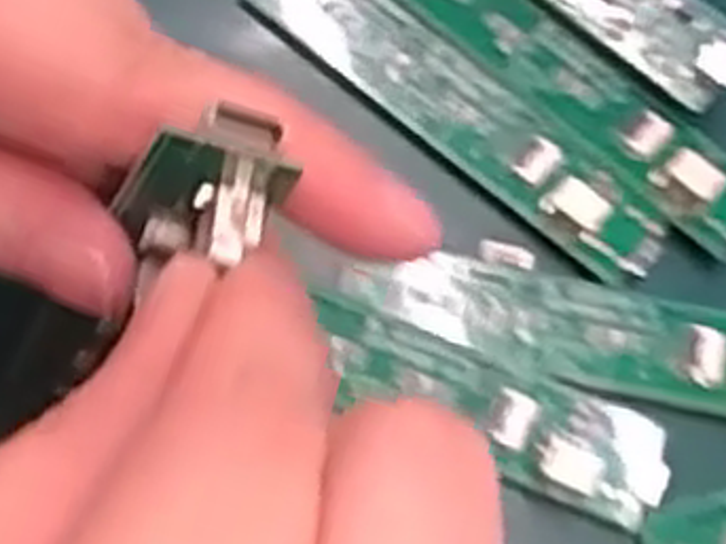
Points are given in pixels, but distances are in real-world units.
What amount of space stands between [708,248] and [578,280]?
2.3cm

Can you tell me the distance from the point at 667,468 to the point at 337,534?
127 millimetres

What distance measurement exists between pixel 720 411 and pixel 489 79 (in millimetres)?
69

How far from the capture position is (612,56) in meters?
0.283

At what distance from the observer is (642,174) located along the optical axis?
274 mm

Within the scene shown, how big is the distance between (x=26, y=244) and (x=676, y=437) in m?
0.121

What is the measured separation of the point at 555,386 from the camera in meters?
0.262

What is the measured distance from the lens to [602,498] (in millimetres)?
256

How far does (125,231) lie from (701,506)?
11.5 cm

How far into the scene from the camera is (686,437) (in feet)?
0.860

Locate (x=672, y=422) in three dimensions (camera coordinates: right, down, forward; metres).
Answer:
(0.050, 0.024, 0.263)

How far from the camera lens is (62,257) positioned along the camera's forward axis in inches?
7.48

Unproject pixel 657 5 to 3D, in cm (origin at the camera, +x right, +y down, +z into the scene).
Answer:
(5.1, -4.7, 28.1)

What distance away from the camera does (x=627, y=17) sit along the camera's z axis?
282mm

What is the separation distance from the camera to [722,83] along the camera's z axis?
0.278 meters

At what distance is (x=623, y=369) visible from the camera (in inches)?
10.43

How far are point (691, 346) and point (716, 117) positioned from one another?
41mm

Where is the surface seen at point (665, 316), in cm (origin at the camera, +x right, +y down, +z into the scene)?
(5.0, 0.7, 26.9)
